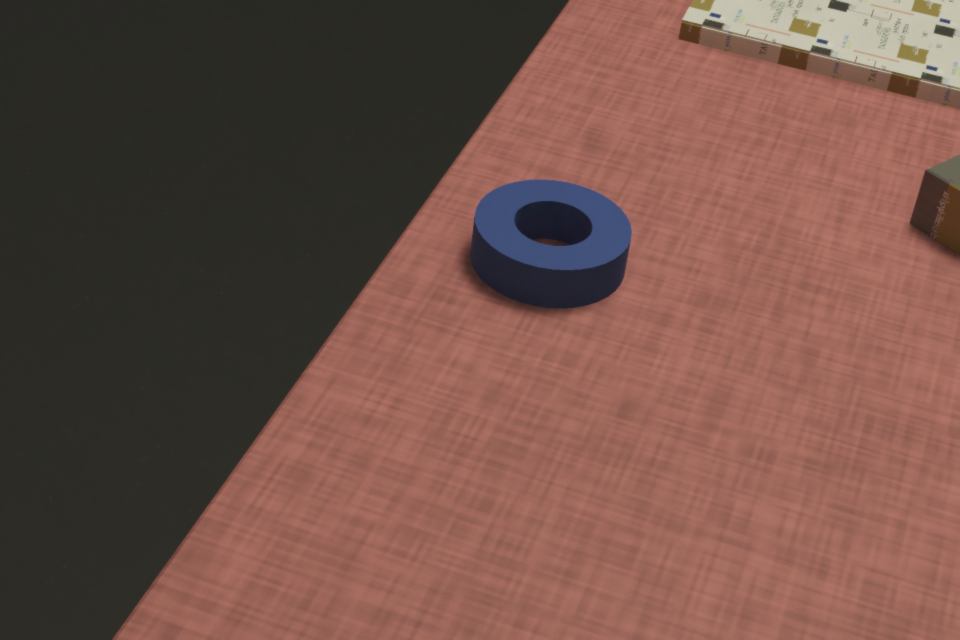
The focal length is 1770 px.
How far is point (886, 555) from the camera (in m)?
0.610
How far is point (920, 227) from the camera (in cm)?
77.3
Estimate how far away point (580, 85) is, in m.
0.846
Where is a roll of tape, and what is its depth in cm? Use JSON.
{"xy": [549, 265], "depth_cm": 69.3}
